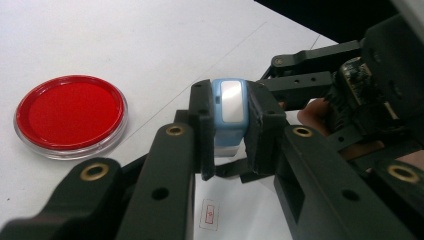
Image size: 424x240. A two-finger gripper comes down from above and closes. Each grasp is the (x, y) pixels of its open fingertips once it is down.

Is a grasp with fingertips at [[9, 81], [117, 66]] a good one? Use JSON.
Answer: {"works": false, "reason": "misses"}

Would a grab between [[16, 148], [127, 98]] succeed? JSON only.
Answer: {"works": true}

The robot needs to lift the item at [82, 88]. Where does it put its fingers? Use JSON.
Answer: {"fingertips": [[10, 137], [131, 104]]}

